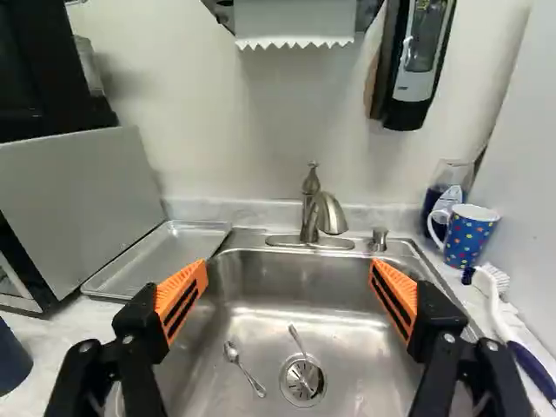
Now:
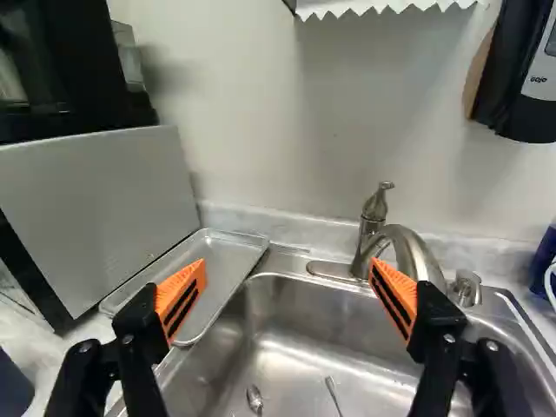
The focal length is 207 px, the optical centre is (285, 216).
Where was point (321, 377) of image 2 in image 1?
[285, 326]
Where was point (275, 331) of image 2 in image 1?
[244, 294]
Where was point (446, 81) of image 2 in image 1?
[350, 90]
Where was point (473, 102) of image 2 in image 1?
[370, 105]
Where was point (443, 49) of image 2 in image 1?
[346, 67]
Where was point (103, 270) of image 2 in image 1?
[82, 257]
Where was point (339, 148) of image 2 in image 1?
[282, 142]
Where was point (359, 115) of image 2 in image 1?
[293, 115]
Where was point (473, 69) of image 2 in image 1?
[367, 81]
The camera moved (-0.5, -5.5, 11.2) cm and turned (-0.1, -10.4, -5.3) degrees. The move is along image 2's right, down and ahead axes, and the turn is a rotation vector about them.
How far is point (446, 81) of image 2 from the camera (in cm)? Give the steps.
In image 1: (350, 90)
Lens distortion: small
Without the rotation = (350, 90) rotated by (0.1, 10.4, 5.3) degrees = (407, 88)
Disparity in x = 407 - 446 = -39 px
Pixels from centre = 407 - 285 = 122 px
Depth = (focal length * move right - pixels from centre * move ahead) / disparity = (207 * (-0.5) - 122 * 11.2) / (-39) = (-103.5 - 1366.4) / (-39) = -1469.9 / (-39) = 37.7 cm
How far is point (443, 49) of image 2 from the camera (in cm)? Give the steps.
In image 1: (346, 67)
Lens distortion: too large to triangulate
Estimated depth: about 35.2 cm
